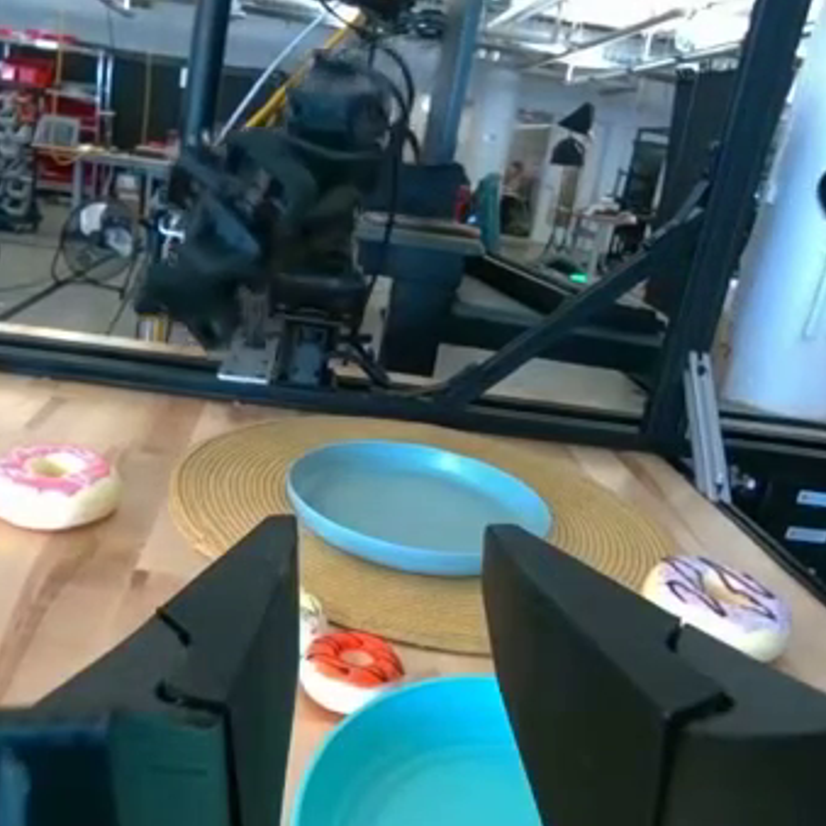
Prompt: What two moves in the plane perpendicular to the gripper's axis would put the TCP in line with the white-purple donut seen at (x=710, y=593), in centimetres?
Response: In the end effector's frame, pointing the fingers straight at the white-purple donut seen at (x=710, y=593) calls for a shift of 19.7 centimeters right and 18.3 centimeters down.

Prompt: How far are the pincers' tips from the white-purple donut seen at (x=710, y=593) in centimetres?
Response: roughly 38.6 centimeters

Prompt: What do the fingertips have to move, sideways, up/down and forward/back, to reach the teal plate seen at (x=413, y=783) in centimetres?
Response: That's 2.1 centimeters right, 18.0 centimeters down and 13.9 centimeters forward.

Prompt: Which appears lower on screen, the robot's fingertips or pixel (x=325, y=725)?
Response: Pixel (x=325, y=725) is lower in the photo.

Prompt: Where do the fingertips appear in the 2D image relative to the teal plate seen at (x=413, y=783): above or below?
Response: The fingertips appear above the teal plate seen at (x=413, y=783) in the 2D image.

